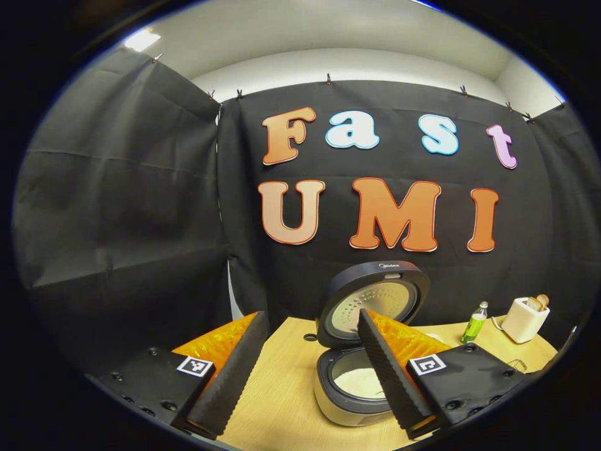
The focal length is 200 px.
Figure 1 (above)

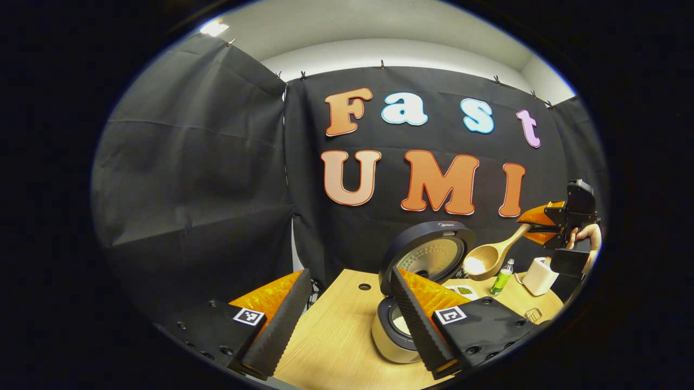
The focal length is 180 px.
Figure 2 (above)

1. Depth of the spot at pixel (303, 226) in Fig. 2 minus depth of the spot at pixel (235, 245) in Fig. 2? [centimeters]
42.8 centimeters
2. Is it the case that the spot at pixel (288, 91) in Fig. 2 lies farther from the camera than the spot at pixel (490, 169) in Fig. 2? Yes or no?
Yes
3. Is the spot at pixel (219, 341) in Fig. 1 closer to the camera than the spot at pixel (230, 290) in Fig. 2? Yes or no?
Yes
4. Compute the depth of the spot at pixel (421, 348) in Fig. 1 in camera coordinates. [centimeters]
7.3 centimeters
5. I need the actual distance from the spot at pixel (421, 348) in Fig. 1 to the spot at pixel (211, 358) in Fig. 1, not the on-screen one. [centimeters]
11.1 centimeters
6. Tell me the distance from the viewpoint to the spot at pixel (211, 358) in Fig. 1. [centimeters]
7.4 centimeters
